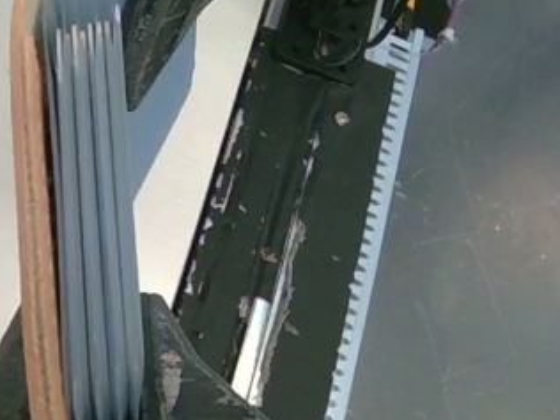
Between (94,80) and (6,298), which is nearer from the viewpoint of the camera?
(94,80)

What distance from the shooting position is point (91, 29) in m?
0.10

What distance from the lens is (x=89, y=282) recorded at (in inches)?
3.38

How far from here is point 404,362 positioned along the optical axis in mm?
555

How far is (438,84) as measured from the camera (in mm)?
653

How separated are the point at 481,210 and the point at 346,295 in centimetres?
13.9

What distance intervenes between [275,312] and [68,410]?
1.472 ft

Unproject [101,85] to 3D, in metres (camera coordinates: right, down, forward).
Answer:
(-0.023, -0.016, 0.096)

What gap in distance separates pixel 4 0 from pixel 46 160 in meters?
0.49

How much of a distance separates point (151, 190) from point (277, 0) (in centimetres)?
19.6

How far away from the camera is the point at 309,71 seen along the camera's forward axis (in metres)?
0.60

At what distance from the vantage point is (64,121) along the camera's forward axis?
90mm

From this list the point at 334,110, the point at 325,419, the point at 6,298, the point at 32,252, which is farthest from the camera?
the point at 334,110

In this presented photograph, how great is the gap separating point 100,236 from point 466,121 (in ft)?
1.93

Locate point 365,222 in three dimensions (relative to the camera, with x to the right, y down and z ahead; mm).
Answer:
(58, 9, 580)

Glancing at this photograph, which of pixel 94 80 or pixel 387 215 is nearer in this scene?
pixel 94 80

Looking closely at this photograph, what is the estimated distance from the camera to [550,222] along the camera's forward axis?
0.65m

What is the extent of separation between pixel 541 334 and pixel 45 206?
1.876ft

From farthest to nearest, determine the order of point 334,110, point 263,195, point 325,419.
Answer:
point 334,110 → point 263,195 → point 325,419

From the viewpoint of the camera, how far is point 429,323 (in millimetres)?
573

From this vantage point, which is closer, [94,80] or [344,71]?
[94,80]

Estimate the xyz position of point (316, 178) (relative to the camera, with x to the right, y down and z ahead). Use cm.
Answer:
(2.3, -2.3, 57.5)

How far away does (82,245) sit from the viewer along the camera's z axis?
3.42 inches
